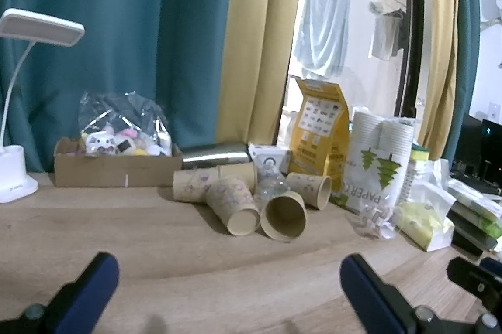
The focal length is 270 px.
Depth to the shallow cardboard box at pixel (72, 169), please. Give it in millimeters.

Roughly 436 mm from the viewpoint.

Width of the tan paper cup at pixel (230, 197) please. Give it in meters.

Approximately 0.059 m.

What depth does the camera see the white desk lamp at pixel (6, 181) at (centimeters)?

Maybe 36.0 cm.

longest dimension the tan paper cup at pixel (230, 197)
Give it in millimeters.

I make the tan paper cup at pixel (230, 197) about 99 mm.

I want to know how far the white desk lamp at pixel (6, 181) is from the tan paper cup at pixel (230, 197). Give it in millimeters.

It's about 404 mm.

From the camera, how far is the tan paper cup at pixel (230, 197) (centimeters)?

Looks like 40.4 cm.

